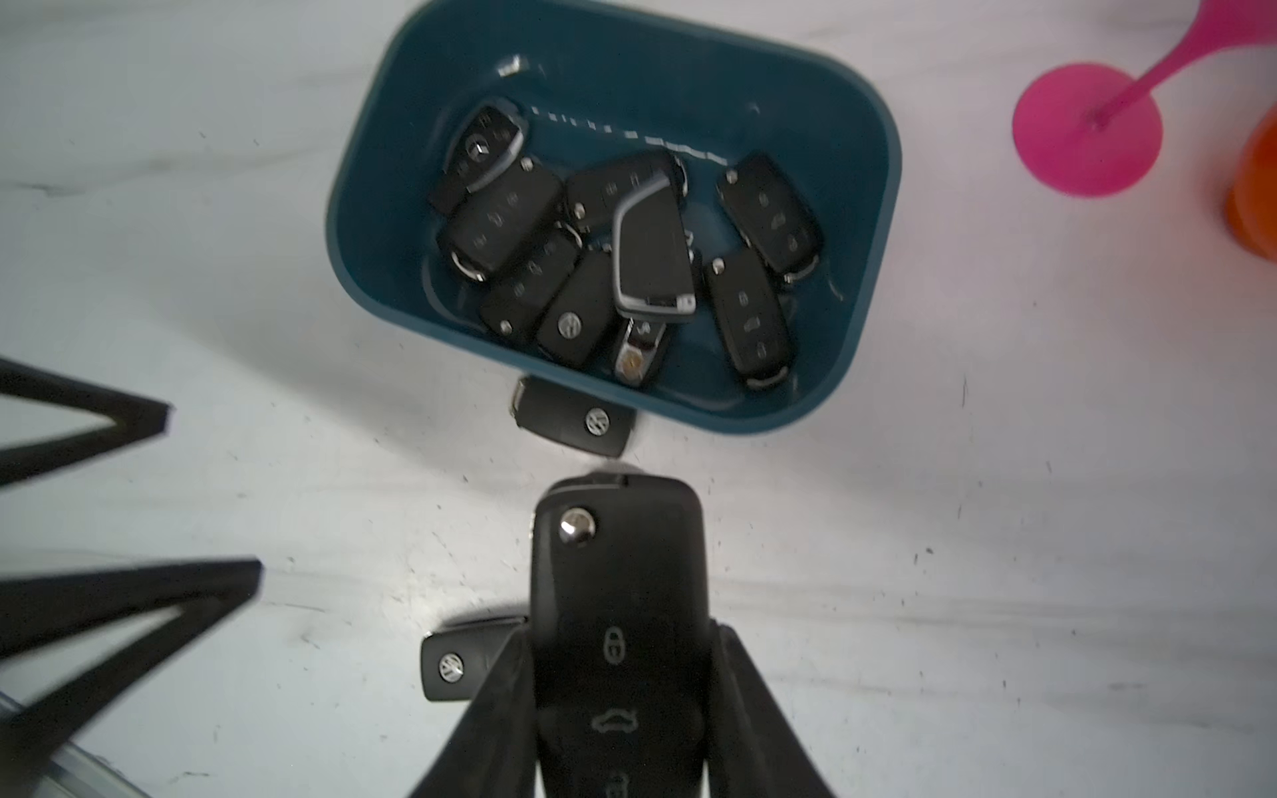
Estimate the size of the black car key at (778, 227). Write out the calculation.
Physical size ≈ 6.9 cm
Edges: (736, 165), (809, 273)
Size in pixels = sqrt((809 - 736)^2 + (273 - 165)^2) = 130 px
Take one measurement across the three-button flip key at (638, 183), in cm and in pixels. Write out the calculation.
Physical size ≈ 7.1 cm
Edges: (566, 209), (684, 167)
Size in pixels = sqrt((684 - 566)^2 + (209 - 167)^2) = 125 px
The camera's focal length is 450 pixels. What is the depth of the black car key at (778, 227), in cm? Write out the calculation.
Depth = focal length * physical size / size in pixels = 450 * 6.9 / 130 = 23.9 cm
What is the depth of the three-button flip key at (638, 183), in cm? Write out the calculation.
Depth = focal length * physical size / size in pixels = 450 * 7.1 / 125 = 25.6 cm
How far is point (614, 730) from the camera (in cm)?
7.8
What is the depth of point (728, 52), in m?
0.210
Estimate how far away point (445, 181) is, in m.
0.259
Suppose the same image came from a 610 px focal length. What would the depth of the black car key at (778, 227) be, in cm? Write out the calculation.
Depth = focal length * physical size / size in pixels = 610 * 6.9 / 130 = 32.4 cm
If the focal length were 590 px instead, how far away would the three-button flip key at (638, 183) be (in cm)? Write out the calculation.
Depth = focal length * physical size / size in pixels = 590 * 7.1 / 125 = 33.5 cm
